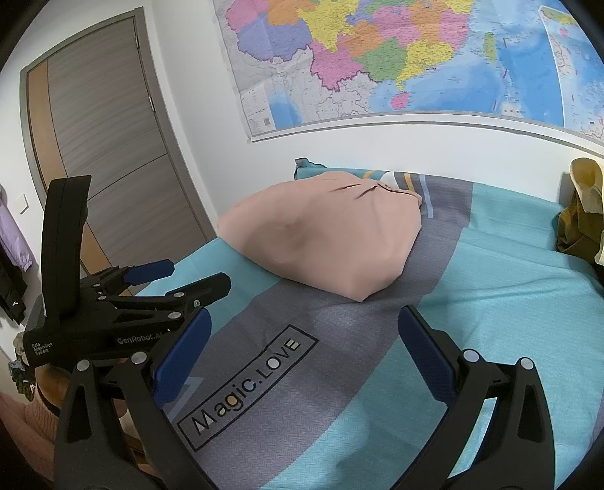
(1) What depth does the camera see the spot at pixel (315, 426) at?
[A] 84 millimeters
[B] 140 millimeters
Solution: [B] 140 millimeters
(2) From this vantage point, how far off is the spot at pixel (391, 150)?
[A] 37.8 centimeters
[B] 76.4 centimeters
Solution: [A] 37.8 centimeters
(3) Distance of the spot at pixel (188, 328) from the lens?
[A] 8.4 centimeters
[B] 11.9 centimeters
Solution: [A] 8.4 centimeters
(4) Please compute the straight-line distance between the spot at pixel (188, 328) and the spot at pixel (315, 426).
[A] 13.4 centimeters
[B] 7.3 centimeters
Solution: [A] 13.4 centimeters
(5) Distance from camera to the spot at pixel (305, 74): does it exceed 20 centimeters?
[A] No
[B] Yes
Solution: [B] Yes
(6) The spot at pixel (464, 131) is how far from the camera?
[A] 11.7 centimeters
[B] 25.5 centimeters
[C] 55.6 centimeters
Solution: [B] 25.5 centimeters
